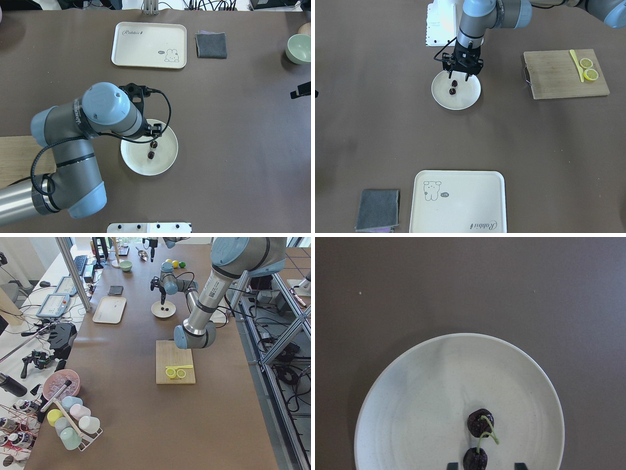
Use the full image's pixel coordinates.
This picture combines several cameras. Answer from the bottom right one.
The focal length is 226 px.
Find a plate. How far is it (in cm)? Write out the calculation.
Location: (412, 407)
Opposite edges: (364, 401), (559, 401)
Apparent size = 559 - 364 = 195 px
Physical size ≈ 18.4 cm
Distance from the camera = focal length * physical size / apparent size = 226 * 18.4 / 195 = 21.3 cm
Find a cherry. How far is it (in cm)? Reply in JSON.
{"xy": [480, 422], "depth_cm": 22.6}
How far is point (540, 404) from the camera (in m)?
0.236
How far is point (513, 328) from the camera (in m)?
0.253
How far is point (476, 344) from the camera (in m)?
0.223
